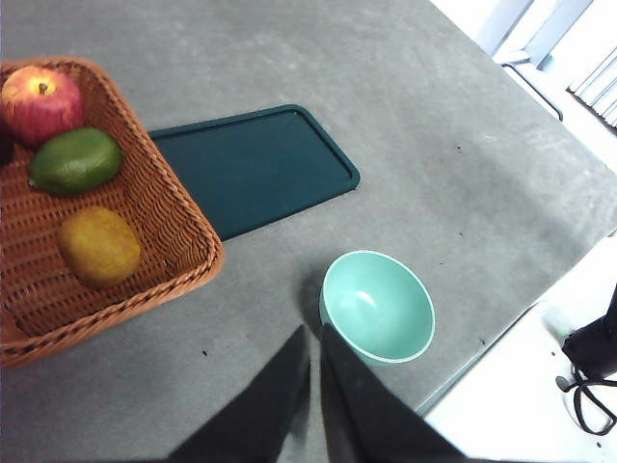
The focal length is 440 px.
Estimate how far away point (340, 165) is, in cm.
60.6
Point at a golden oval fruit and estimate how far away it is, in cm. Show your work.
Pixel: (99, 247)
Opposite edges: (76, 213), (123, 281)
Size in pixels = sqrt((123 - 76)^2 + (281 - 213)^2) = 83 px
True size: about 6.8 cm
Distance = focal length * true size / size in pixels = 440 * 6.8 / 83 = 36.0 cm
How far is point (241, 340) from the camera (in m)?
0.413
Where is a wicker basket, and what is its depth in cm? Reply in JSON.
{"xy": [184, 227], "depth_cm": 40.2}
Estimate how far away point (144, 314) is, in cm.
39.4
